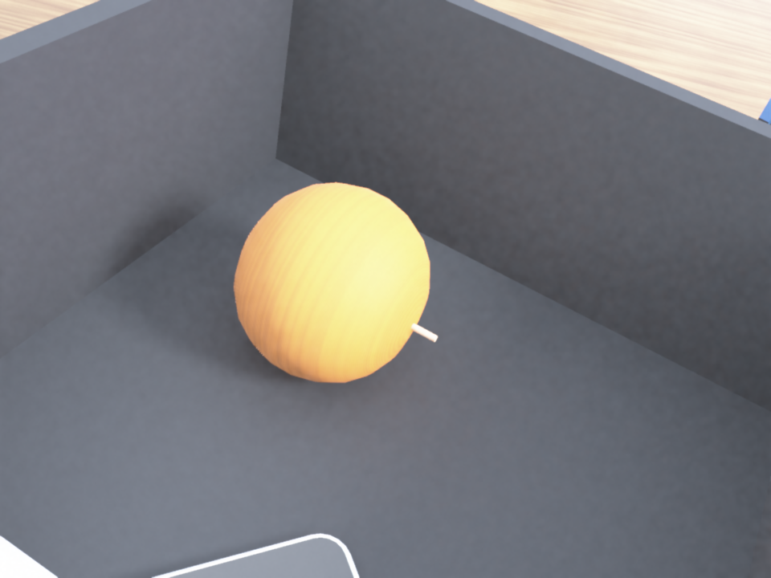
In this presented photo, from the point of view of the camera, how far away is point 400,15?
1.134ft

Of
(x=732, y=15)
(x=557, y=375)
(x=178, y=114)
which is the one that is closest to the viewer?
(x=178, y=114)

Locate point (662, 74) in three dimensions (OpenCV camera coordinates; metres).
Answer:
(0.208, -0.161, 0.600)

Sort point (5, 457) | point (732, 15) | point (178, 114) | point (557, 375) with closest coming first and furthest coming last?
1. point (5, 457)
2. point (178, 114)
3. point (557, 375)
4. point (732, 15)

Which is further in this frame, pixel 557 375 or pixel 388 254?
pixel 557 375

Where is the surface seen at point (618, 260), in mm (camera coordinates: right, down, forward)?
(104, -13, 358)

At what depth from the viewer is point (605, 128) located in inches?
12.88

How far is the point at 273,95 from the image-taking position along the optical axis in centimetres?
39.5

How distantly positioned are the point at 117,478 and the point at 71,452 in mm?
20

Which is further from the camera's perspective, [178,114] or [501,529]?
[178,114]

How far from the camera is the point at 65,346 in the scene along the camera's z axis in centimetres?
31.5

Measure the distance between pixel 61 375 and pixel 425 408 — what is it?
142 millimetres

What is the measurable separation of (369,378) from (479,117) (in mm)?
124

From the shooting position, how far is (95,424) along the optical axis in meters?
0.29

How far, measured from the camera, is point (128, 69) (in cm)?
29.2

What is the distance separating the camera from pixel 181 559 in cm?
26.2

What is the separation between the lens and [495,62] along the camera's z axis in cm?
33.5

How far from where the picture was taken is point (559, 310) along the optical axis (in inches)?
15.13

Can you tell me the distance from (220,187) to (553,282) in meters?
0.17

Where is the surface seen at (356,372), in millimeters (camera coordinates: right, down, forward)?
(-11, 31, 297)

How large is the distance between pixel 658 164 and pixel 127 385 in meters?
0.23

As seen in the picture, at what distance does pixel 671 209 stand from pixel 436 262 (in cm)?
11.3

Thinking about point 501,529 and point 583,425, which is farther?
point 583,425
